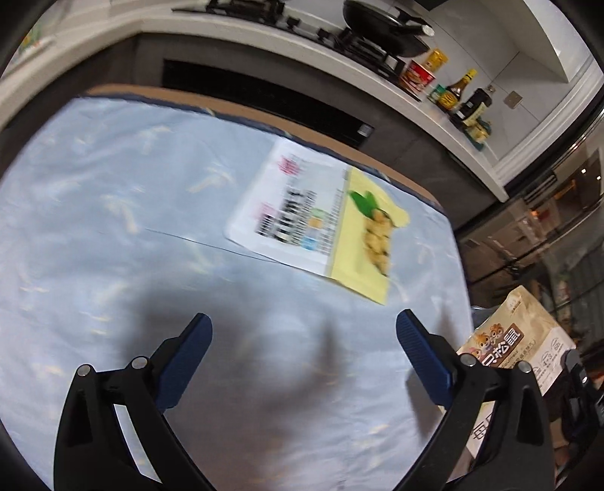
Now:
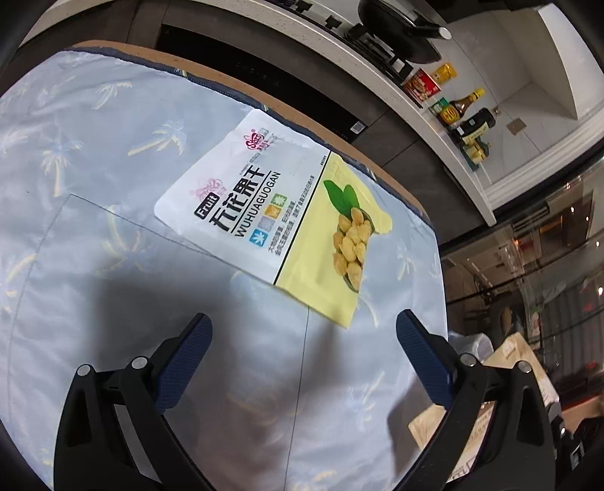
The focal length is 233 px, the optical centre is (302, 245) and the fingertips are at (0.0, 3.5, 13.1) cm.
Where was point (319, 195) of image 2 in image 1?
[347, 204]
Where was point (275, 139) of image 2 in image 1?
[303, 163]
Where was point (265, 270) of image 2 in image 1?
[319, 268]
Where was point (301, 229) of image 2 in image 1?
[338, 233]
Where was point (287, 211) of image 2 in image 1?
[326, 221]
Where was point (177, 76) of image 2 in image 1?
[204, 115]
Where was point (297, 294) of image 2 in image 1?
[344, 282]
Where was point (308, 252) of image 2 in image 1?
[345, 249]
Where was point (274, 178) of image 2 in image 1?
[310, 196]
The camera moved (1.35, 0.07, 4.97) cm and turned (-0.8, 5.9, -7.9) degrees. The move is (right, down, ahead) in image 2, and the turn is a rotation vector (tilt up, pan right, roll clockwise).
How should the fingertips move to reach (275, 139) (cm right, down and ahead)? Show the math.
Same point in image 1: (303, 163)
Lens distortion: too large to triangulate
Depth by eye ≈ 19.7 cm
Right of the camera ≈ -2.5 cm
Down from the camera ≈ -9.7 cm
Offset = (right, down, depth) - fingertips = (-2.5, -9.7, 19.7) - (0.0, 3.5, 13.1) = (-2.5, -13.2, 6.6) cm
Between the fingers? no
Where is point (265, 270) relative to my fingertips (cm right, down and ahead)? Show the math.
Same point in image 1: (319, 268)
Lens distortion: small
Corrected for the turn = (319, 268) rotated by (0.8, -5.9, 7.9) degrees = (292, 265)
Parallax in x = 292 - 265 = 27 px
Pixels from centre = 292 - 302 = -10 px
Depth = (focal length · move right - pixels from centre · move ahead) / parallax = (233 · 1.35 - (-10) · 4.97) / 27 = (314.55 - (-49.7)) / 27 = 364.25 / 27 = 13.5 cm
Right of the camera = (x - centre x) · depth / focal length = (265 - 302) · 13.5 / 233 = -2.1 cm
Down from the camera = (y - centre y) · depth / focal length = (270 - 245) · 13.5 / 233 = 1.4 cm
Offset = (right, down, depth) - fingertips = (-2.1, 1.4, 13.5) - (0.0, 3.5, 13.1) = (-2.1, -2.1, 0.4) cm
Between the fingers? maybe
